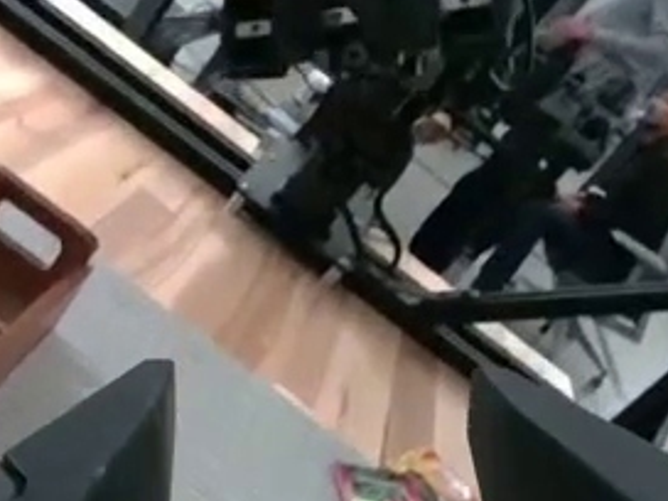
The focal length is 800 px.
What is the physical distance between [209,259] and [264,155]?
7.70 inches

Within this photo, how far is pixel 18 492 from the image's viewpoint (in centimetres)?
6.5

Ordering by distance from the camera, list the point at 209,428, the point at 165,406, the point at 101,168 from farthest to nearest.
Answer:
the point at 101,168 > the point at 209,428 > the point at 165,406

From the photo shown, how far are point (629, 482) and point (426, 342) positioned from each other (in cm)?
67.2

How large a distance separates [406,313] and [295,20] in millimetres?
326

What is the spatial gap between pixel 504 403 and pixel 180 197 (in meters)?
0.588

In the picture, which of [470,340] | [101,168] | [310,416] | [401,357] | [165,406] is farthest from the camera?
[470,340]

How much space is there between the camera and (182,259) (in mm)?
583

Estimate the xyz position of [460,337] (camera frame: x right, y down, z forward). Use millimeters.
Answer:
(116, 82, 751)

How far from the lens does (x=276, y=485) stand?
1.493 feet

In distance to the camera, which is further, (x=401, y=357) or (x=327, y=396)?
(x=401, y=357)

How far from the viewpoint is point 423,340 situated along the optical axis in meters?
0.741

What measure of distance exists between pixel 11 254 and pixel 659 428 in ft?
1.918

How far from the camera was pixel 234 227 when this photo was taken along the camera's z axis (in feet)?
2.235

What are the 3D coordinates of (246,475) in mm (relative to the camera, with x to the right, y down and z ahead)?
(-50, 128, 446)

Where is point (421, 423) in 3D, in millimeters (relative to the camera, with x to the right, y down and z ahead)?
(67, 136, 626)

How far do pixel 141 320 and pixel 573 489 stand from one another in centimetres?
43.9

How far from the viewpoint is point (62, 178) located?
1.848 feet

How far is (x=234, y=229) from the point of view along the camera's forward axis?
0.677m

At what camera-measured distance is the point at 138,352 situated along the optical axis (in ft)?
1.535

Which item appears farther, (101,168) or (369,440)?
(101,168)

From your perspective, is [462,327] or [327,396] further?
[462,327]

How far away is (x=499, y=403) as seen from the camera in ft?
0.321
